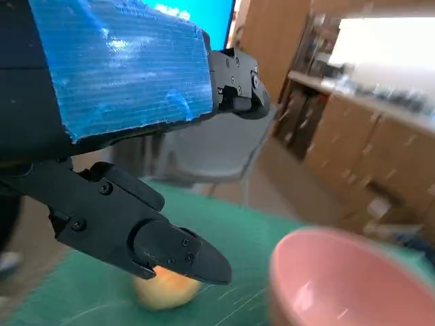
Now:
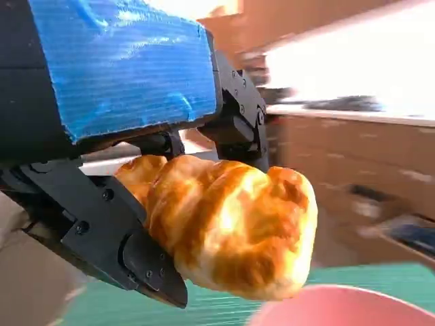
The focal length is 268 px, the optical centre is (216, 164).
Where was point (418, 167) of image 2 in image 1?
out of view
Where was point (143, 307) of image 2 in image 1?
[183, 210]
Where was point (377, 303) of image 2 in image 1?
[379, 262]
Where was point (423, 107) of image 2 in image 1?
out of view
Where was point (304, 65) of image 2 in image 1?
[375, 47]
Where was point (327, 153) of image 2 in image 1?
[362, 144]
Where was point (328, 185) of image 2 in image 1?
[350, 174]
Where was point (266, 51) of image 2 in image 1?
[340, 20]
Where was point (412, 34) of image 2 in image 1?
out of view
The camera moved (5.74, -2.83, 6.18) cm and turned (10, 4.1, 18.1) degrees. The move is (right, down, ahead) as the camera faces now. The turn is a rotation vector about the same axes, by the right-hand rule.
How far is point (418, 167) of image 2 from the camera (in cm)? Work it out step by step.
Same point in image 1: out of view, so can't triangulate
Depth ≈ 139.2 cm
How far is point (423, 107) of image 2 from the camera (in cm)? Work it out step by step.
Same point in image 1: out of view, so can't triangulate
Depth ≈ 152.9 cm
